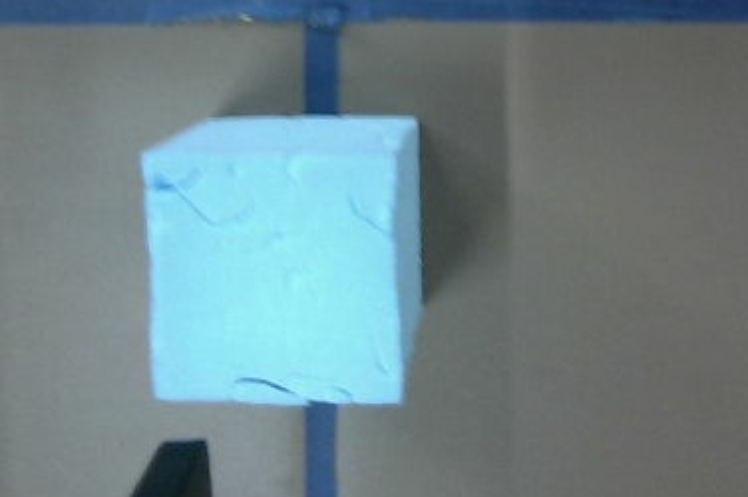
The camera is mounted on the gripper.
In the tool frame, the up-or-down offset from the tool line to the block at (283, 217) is 3.2 cm up.
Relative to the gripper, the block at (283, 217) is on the left.
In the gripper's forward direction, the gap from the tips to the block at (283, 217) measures 5.5 cm.
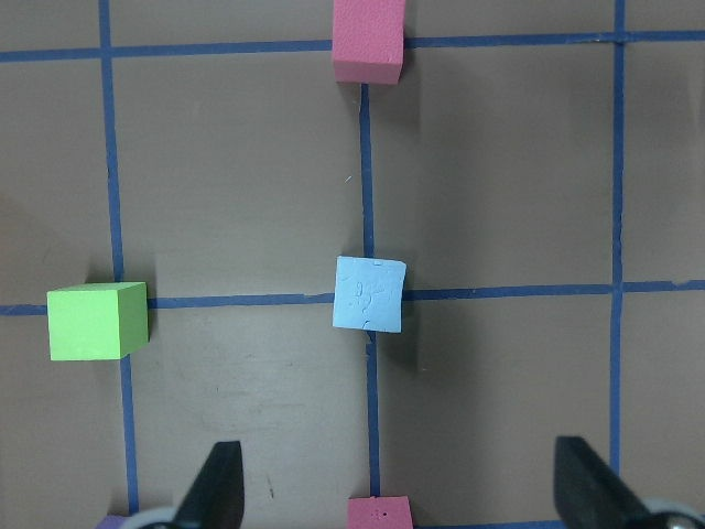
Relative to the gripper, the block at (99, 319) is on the left.
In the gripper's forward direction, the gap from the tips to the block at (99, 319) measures 29.0 cm.
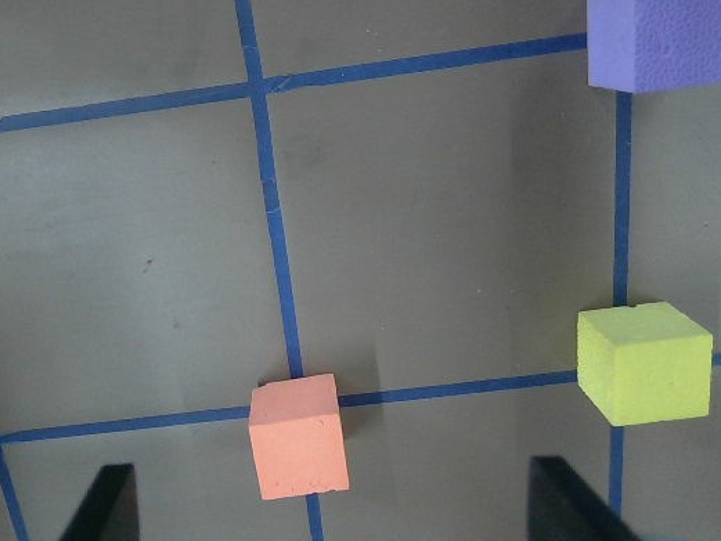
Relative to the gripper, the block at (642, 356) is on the right.
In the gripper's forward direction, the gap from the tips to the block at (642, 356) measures 24.8 cm.
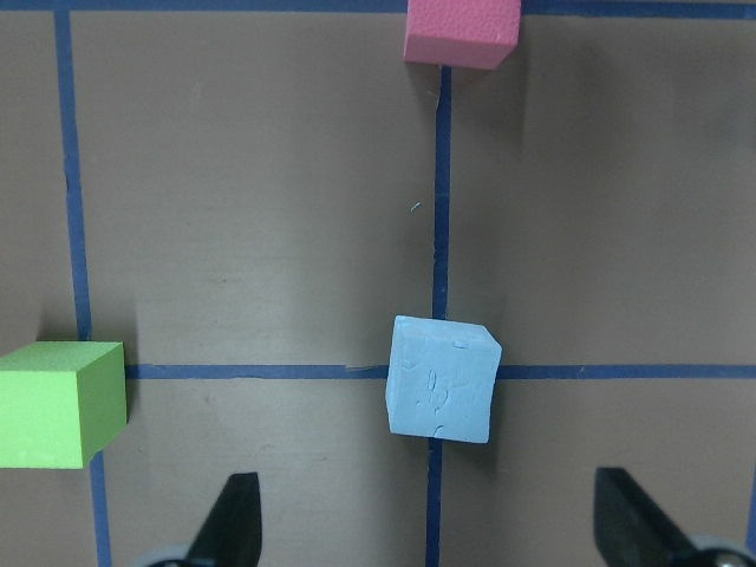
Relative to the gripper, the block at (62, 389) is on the left.
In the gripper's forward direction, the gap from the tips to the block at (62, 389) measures 16.3 cm.
